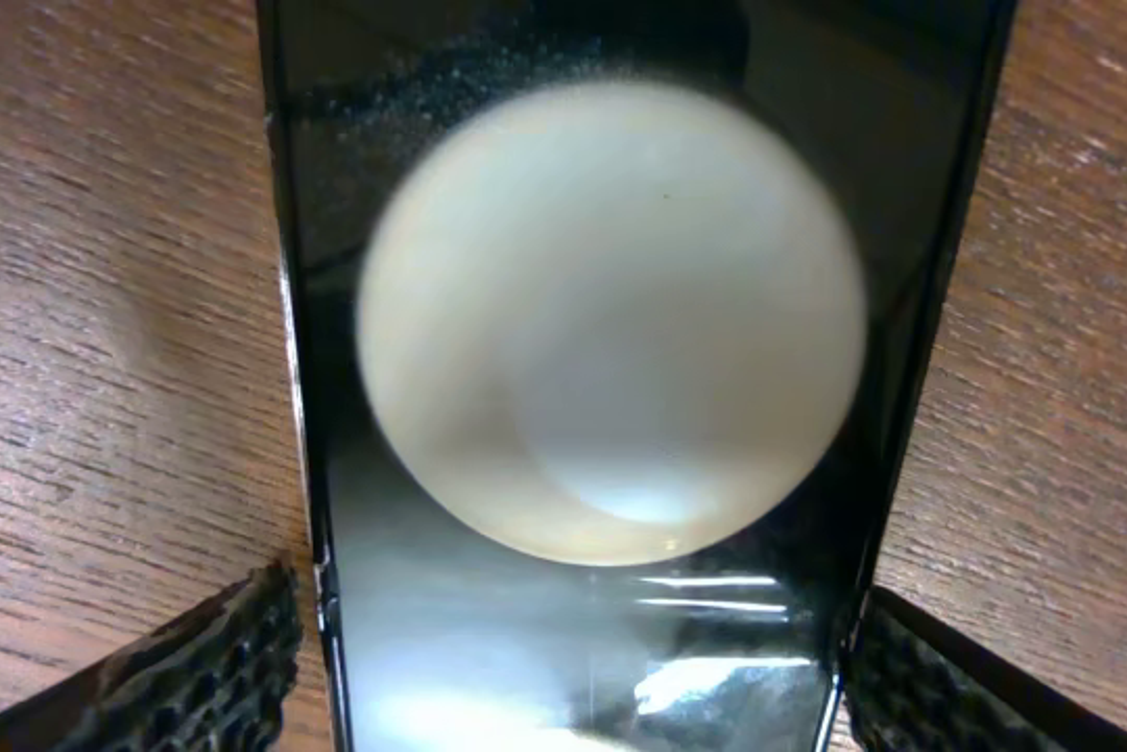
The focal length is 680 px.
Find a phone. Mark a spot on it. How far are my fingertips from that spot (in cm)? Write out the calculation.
Where the fingertips would meet: pixel (575, 617), depth ≈ 9.5 cm
Phone: pixel (499, 648), depth ≈ 9.4 cm
Forward = object depth - fingertip depth = 9.4 - 9.5 = -0.1 cm
Right of the fingertips ≈ -1.0 cm
Down from the fingertips ≈ 0.4 cm
Distance = √(forward² + right² + down²) = √((-0.1)² + (-1.0)² + 0.4²) = 1.1 cm
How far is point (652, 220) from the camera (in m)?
0.070
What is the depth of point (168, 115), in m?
0.077
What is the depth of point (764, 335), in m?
0.075
